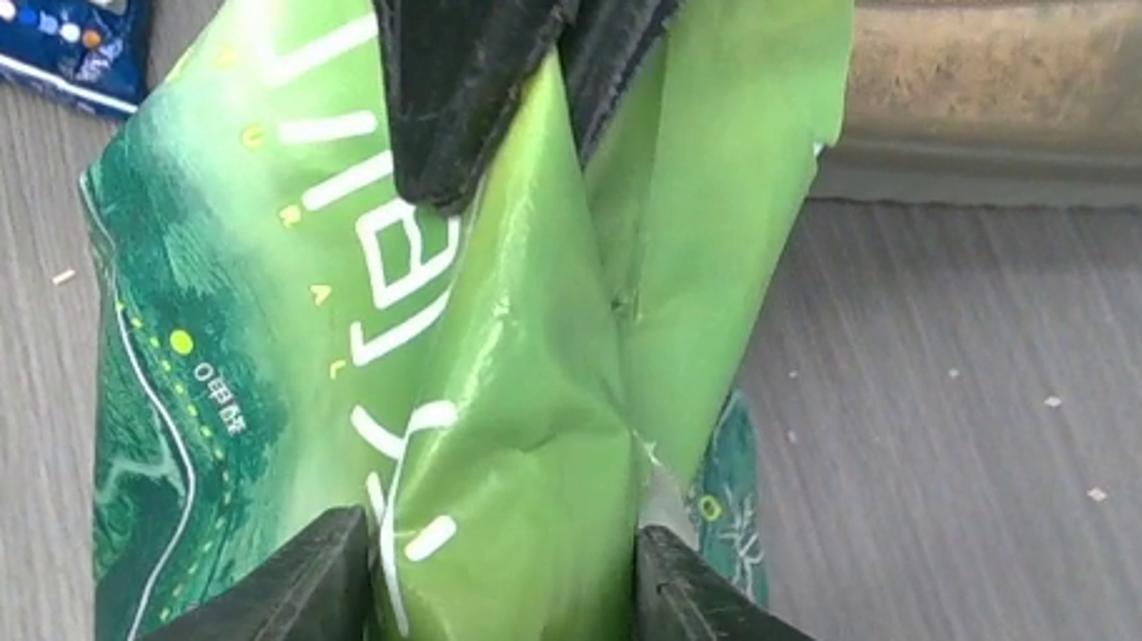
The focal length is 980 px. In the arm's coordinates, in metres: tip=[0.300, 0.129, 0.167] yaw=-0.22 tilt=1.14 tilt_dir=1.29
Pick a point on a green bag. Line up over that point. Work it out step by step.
Green bag: at (489, 376)
Where the gripper would land: (493, 543)
Error right in the picture ≈ -0.004 m
Error up in the picture ≈ 0.017 m
Picture right, in the arm's axes = (cos(yaw), sin(yaw)) = (cos(-0.22), sin(-0.22)) = (0.976, -0.218)
Picture up, in the arm's axes = (-sin(yaw), cos(yaw)) = (0.218, 0.976)
Move = error right × picture right + error up × picture up = -0.004 × (0.976, -0.218) + 0.017 × (0.218, 0.976) = (0.000, 0.017) m
New position = tip + move = (0.300, 0.129) + (0.000, 0.017) = (0.300, 0.146) m
Length of the move = √(0.000² + 0.017²) = 0.017 m
Lined up already (within 0.02 m)? 0.017 < 0.02, so yes
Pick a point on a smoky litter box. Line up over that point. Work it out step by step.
Smoky litter box: at (1023, 38)
Where the gripper would land: (493, 543)
Error right in the picture ≈ 0.146 m
Error up in the picture ≈ 0.145 m
Picture right, in the arm's axes = (cos(yaw), sin(yaw)) = (cos(-0.22), sin(-0.22)) = (0.976, -0.218)
Picture up, in the arm's axes = (-sin(yaw), cos(yaw)) = (0.218, 0.976)
Move = error right × picture right + error up × picture up = 0.146 × (0.976, -0.218) + 0.145 × (0.218, 0.976) = (0.174, 0.110) m
New position = tip + move = (0.300, 0.129) + (0.174, 0.110) = (0.474, 0.239) m
Length of the move = √(0.174² + 0.110²) = 0.206 m
Lined up already (within 0.02 m)? 0.206 ≥ 0.02, so no
